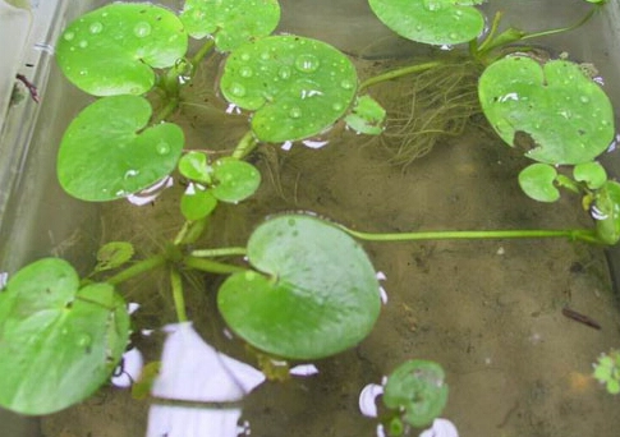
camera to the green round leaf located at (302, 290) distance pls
Approximately 25.1 centimeters.
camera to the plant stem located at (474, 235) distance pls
Approximately 27.9 centimeters.
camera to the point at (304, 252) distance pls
Approximately 25.6 centimeters.
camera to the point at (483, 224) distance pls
Approximately 29.1 centimeters.
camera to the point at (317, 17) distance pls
Approximately 32.4 centimeters.
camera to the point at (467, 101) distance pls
Approximately 30.8 centimeters.
